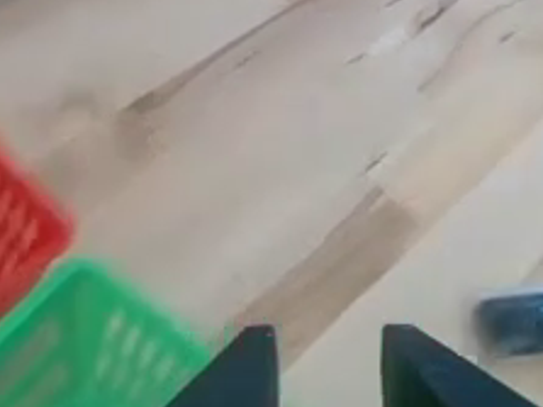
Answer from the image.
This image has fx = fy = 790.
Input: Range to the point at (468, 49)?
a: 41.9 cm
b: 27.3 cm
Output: a
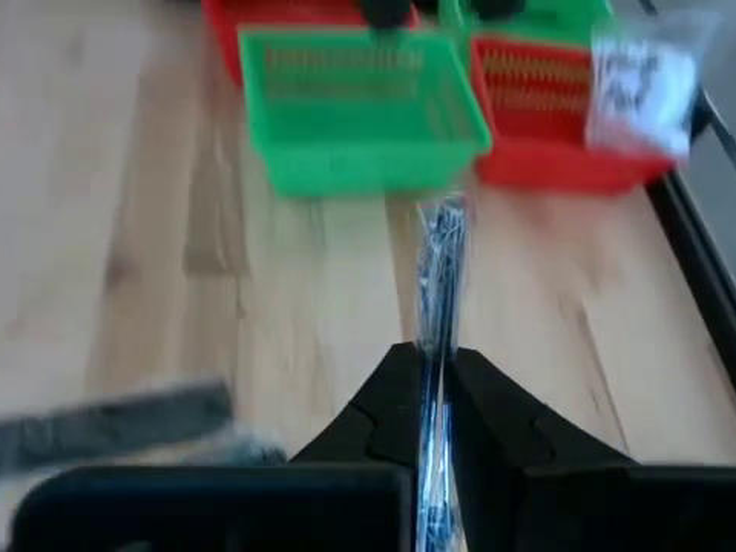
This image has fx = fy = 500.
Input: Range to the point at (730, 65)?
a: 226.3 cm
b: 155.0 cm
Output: a
